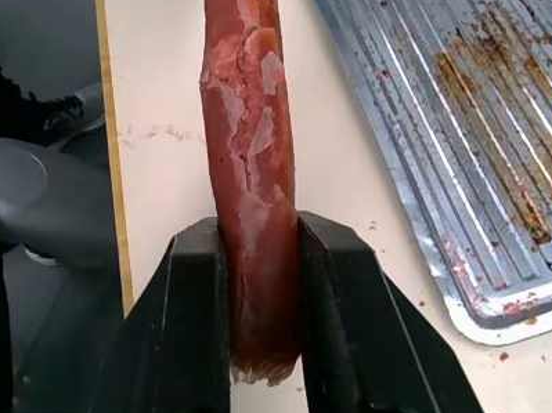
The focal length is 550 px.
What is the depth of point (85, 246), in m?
0.482
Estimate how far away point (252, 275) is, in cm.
8.4
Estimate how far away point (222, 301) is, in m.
0.070
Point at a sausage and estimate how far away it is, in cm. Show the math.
Pixel: (242, 75)
Endpoints: (207, 157), (293, 147)
Size in the image = √((293 - 207)² + (157 - 147)²) = 87 px
Real size ≈ 1.4 cm
Distance from the camera = focal length · real size / size in the image = 550 · 1.4 / 87 = 8.9 cm
